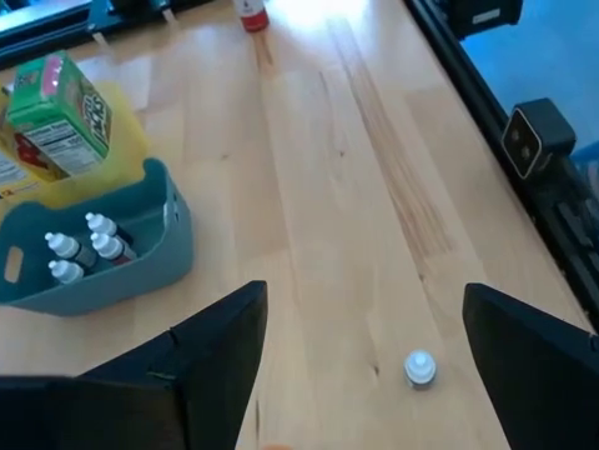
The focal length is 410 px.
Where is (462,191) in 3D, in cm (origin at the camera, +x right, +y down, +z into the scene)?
(13.6, -2.8, 32.9)

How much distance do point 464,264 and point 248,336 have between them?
0.248 metres

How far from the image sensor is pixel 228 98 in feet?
1.534

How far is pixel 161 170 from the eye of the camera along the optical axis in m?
0.356

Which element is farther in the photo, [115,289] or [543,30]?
[543,30]

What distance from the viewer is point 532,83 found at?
4.683 ft

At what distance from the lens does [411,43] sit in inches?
17.41

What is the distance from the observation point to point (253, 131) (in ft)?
1.403

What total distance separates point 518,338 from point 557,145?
0.247m

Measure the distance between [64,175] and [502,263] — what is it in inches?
15.60

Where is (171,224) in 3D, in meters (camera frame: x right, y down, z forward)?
(-0.099, 0.000, 0.321)

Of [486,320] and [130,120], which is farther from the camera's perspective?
[130,120]

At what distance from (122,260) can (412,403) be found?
263mm

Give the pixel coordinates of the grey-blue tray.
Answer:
(92, 255)

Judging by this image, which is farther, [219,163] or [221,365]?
[219,163]

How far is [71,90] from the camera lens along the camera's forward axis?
13.79 inches

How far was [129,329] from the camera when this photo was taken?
1.125ft

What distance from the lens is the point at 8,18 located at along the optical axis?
68.4cm
